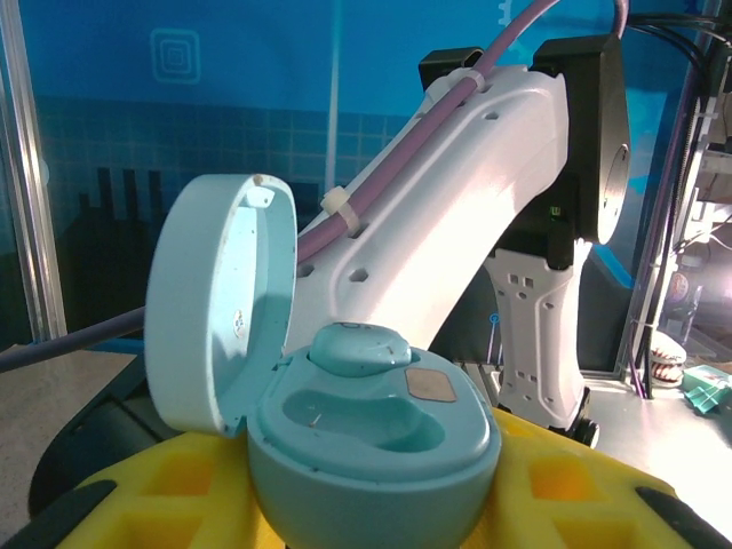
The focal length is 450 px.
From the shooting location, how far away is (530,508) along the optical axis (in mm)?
62

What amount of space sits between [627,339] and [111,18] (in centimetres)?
96.0

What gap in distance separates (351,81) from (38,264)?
1.989 feet

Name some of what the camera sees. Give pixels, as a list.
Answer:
- pale blue charging case [372, 440]
- lid [212, 303]

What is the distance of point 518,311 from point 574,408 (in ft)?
0.442

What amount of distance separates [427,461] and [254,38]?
727 millimetres

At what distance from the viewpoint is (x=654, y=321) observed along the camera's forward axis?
0.707 m

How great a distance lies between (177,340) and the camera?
0.225 feet

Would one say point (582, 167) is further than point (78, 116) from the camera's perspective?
No

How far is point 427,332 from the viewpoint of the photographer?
0.164 m

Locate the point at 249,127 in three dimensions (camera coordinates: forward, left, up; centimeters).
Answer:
(69.7, 18.2, 23.0)

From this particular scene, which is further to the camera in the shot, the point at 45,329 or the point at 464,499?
the point at 45,329

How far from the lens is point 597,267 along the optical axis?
2.375ft

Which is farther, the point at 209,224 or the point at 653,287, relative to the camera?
the point at 653,287

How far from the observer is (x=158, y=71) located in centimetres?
68.0

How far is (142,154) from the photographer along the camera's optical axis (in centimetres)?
71.9

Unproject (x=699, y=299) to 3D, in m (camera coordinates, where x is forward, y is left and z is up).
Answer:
(0.889, -0.673, -0.051)

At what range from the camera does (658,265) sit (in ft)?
2.249
